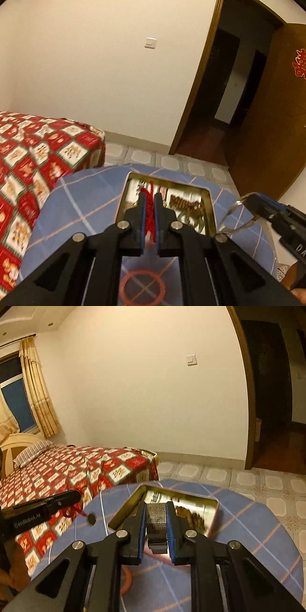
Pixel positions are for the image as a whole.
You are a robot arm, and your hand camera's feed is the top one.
Give the depth of the open gold tin box near (209, 207) relative to the camera.
A. 0.30 metres B. 0.16 metres C. 0.08 metres D. 0.05 metres
A
Checking: how far is the blue checked cloth near (78, 207) from the open gold tin box near (209, 207)?
A. 0.28 metres B. 0.91 metres C. 0.51 metres
A
what depth is the blue checked cloth near (78, 207) at
A. 0.54 metres B. 0.25 metres
B
How far into the scene is the surface at (203, 105), counting from the camera?
A. 1.37 metres B. 2.77 metres C. 0.68 metres
B
Tell me the distance from the viewpoint to the surface at (140, 205).
A. 0.10 metres B. 0.06 metres
A
